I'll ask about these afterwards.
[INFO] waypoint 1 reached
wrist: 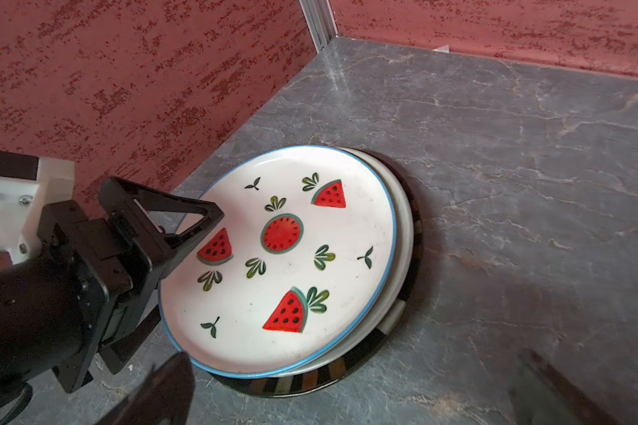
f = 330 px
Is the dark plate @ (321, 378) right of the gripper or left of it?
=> left
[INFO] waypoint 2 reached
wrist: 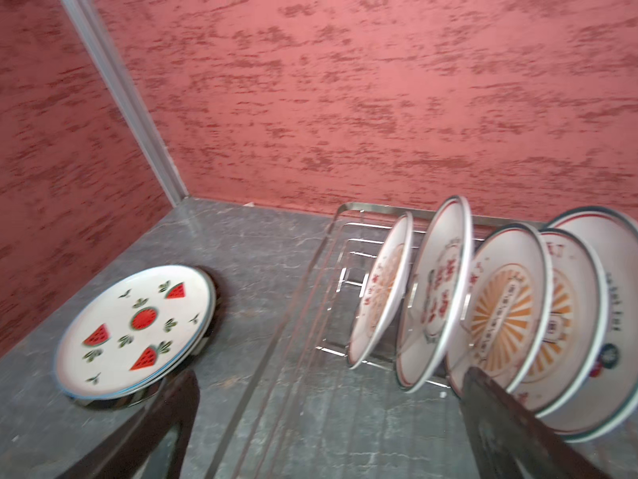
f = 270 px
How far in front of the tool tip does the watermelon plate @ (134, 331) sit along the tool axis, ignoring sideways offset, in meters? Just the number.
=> 0.236
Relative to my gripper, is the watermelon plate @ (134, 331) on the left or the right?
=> left
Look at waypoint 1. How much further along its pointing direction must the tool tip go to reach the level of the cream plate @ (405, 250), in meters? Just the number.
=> 0.140
